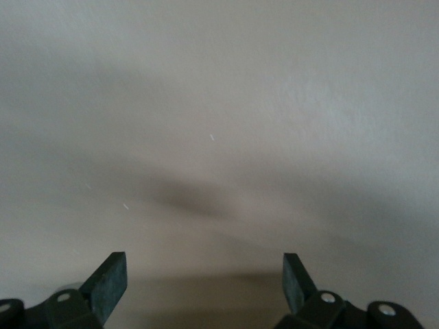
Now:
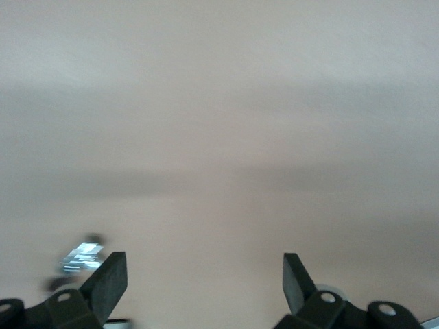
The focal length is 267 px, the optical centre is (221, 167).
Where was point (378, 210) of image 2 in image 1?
[280, 196]
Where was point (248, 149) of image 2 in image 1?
[107, 15]
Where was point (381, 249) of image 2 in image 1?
[267, 259]
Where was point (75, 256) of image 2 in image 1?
out of view
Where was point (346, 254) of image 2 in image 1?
[217, 249]
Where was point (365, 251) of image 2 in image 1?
[246, 253]
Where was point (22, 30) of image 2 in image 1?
out of view
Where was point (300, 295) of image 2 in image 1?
on the gripper
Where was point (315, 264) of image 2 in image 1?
[167, 247]
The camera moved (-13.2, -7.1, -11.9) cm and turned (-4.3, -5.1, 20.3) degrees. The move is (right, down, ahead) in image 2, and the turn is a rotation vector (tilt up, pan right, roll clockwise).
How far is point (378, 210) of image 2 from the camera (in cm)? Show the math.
Match in image 1: (280, 196)
Lens distortion: small
Without the rotation = (280, 196) rotated by (4.3, 5.1, -20.3) degrees = (308, 150)
Shift in x = 308 - 378 = -70 px
Pixels from centre = 308 - 221 = 87 px
Depth = (focal length × move right - pixels from centre × move ahead) / shift = (267 × (-13.2) - 87 × (-11.9)) / (-70) = (-3524.4 - (-1035.3)) / (-70) = -2489.1 / (-70) = 35.6 cm
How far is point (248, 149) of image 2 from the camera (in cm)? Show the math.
Match in image 1: (107, 15)
Lens distortion: small
Without the rotation = (107, 15) rotated by (4.3, 5.1, -20.3) degrees = (82, 41)
Shift in x = 82 - 248 = -166 px
Pixels from centre = 82 - 221 = -139 px
Depth = (focal length × move right - pixels from centre × move ahead) / shift = (267 × (-13.2) - (-139) × (-11.9)) / (-166) = (-3524.4 - 1654.1) / (-166) = -5178.5 / (-166) = 31.2 cm
